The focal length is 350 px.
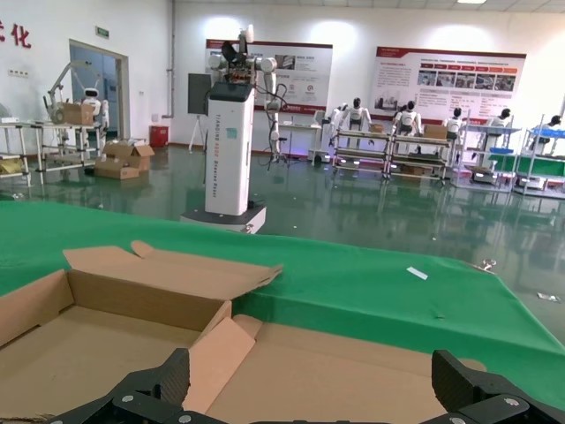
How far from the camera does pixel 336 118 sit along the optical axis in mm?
5972

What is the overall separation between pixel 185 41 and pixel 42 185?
3.988 metres

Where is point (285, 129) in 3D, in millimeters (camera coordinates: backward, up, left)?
(-6384, 1560, -22)

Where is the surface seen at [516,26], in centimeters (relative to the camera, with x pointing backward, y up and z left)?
(-562.3, 309.2, -380.9)

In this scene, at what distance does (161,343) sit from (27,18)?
5.753 m

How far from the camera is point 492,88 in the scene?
19.195ft

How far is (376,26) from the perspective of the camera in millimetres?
5949

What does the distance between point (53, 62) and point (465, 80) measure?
645.3 cm

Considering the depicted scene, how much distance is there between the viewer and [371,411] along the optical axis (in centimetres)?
34.0

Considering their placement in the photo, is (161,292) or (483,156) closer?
(161,292)

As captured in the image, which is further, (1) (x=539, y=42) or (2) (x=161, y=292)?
(1) (x=539, y=42)

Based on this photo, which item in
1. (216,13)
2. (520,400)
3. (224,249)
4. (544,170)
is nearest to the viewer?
(520,400)

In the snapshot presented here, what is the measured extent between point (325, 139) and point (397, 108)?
1.385m

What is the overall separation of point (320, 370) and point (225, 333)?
117 millimetres

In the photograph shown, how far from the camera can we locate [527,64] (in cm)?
567.0

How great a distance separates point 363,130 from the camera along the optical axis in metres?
6.033

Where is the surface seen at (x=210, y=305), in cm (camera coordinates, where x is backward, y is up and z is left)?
(-44.9, -11.8, 9.6)

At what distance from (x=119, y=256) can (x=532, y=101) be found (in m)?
7.112

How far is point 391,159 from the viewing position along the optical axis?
584.0 centimetres

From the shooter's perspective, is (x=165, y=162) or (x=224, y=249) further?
(x=165, y=162)

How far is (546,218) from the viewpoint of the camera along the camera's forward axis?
428.8 centimetres

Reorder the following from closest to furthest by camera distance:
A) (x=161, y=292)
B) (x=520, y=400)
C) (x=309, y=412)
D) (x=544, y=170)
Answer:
(x=520, y=400) < (x=309, y=412) < (x=161, y=292) < (x=544, y=170)

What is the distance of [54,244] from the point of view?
27.08 inches
